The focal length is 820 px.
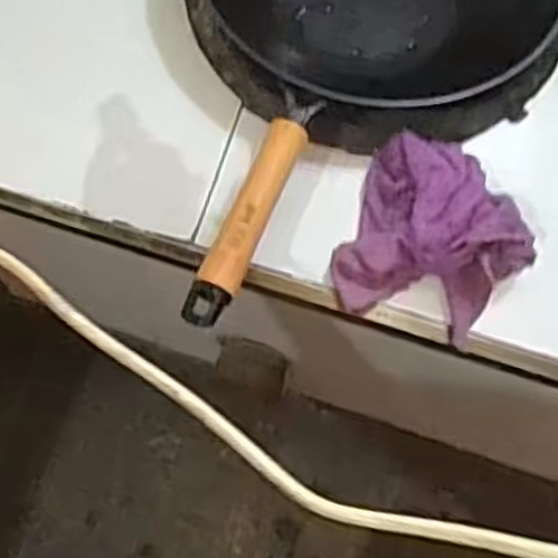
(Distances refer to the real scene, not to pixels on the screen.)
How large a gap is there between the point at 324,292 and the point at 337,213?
73 millimetres

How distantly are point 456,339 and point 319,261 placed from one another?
0.115m

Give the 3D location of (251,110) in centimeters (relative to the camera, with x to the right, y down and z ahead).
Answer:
(-2.5, -14.9, 70.9)

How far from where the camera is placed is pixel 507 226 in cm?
63.7

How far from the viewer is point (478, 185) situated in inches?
25.49

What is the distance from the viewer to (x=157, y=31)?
2.405ft

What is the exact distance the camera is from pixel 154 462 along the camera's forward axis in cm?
138.5

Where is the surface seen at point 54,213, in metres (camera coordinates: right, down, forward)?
(-0.185, -0.054, 0.660)

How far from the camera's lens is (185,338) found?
3.679 ft

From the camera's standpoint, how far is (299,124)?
64.1cm

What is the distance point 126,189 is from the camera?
667 mm

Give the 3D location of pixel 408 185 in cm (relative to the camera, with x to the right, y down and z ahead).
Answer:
(10.1, -7.7, 66.3)

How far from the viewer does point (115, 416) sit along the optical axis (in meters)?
1.387

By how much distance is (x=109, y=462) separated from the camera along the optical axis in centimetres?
138.1

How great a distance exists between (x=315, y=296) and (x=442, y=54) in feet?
0.905
